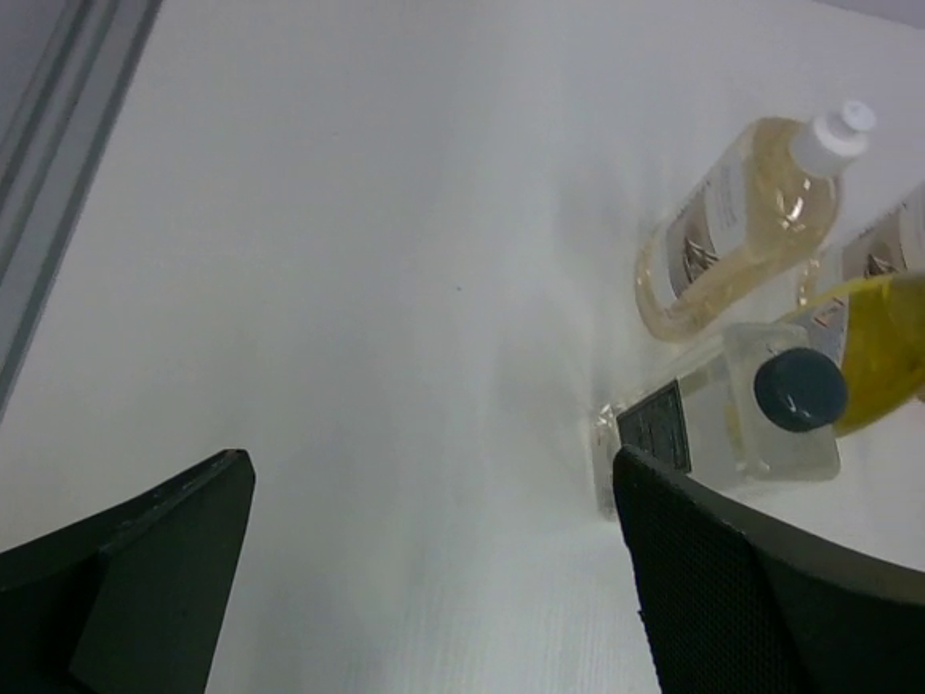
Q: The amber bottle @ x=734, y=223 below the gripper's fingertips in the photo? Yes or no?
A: No.
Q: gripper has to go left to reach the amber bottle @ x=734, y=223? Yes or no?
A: No.
